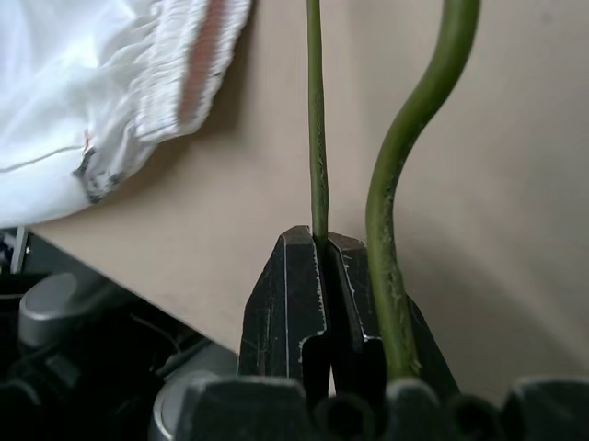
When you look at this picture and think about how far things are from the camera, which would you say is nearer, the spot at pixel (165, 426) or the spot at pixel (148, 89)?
The spot at pixel (148, 89)

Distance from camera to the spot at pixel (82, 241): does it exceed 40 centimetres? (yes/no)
No

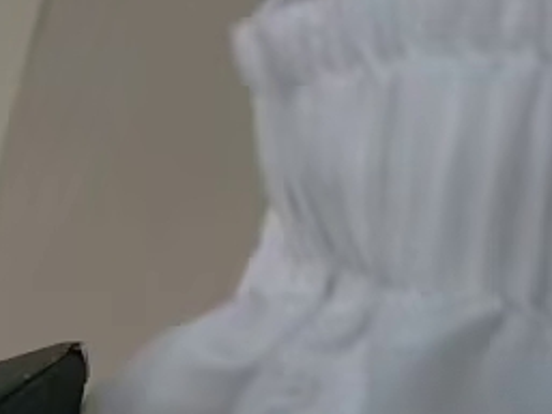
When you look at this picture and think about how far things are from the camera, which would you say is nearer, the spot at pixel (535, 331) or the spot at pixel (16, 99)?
The spot at pixel (535, 331)

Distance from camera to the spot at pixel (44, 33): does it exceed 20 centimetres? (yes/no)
Yes

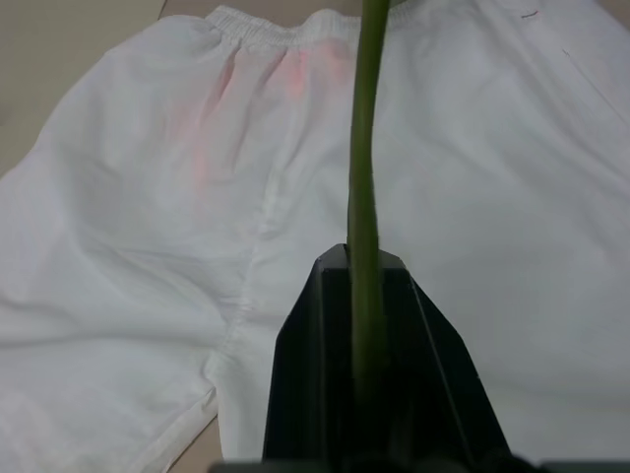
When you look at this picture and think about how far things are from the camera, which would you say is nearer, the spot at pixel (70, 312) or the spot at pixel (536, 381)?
The spot at pixel (536, 381)

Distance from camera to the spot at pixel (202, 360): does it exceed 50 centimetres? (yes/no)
No

